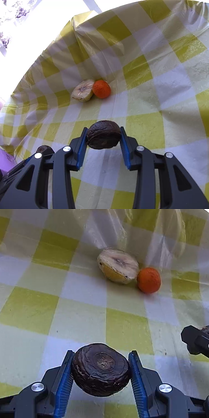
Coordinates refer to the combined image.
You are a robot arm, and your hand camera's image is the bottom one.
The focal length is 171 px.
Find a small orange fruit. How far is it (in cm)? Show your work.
Pixel: (148, 280)
Endpoints: (148, 267), (148, 294)
Size in the image = 294 − 267 = 27 px
Actual size ≈ 4.0 cm
Depth = focal length × actual size ÷ size in the image = 171 × 4.0 ÷ 27 = 25.3 cm
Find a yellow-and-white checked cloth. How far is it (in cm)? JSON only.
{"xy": [25, 307], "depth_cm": 16.8}
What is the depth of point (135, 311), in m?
0.22
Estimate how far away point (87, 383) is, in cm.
9.3
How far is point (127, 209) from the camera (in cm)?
22.3
